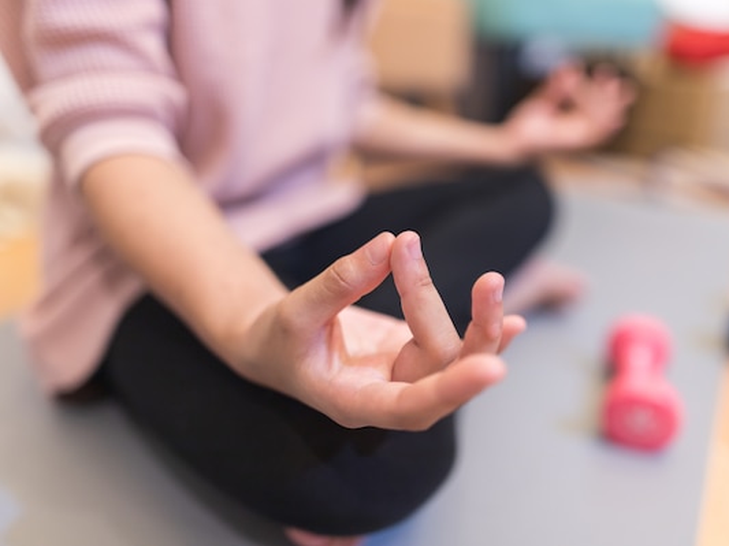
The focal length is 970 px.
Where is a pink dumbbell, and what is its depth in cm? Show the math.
Location: (640, 386)
Endpoints: (638, 315), (643, 449)
Size in the image = √((643 - 638)² + (449 - 315)²) = 134 px
Actual size ≈ 12.5 cm
Distance = focal length · actual size / size in the image = 970 · 12.5 / 134 = 90.5 cm
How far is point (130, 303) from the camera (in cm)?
90.3
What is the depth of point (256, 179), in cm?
100.2
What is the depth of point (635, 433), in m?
0.90
